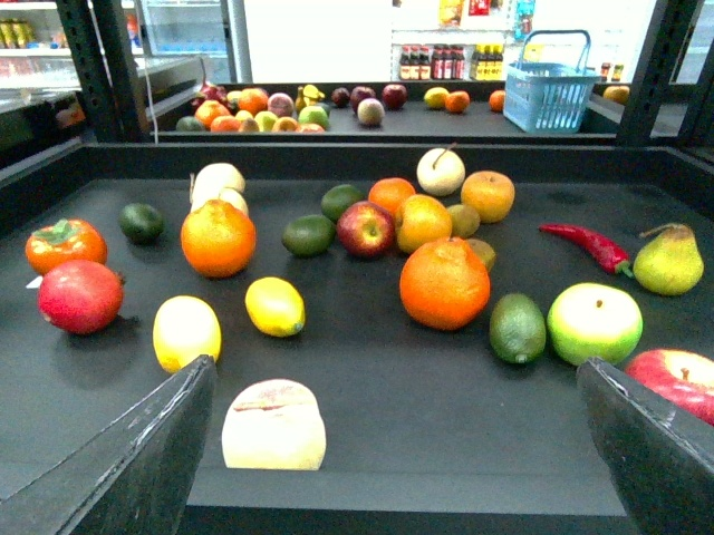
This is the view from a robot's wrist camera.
> If a tool sits on the left side of the lemon in the camera's view and pushes it sideways, will the lemon move away from the gripper?
no
> In a camera frame with z pointing forward, is the z-offset from the pale cream rounded fruit at 273,424 to the lemon positive or negative?
positive
> Which way should the gripper drift, right or left, to bump into the pale yellow oval fruit at 186,332?
left
> Would pulling the pale yellow oval fruit at 186,332 to the left bring it closer to the centre of the photo?
no
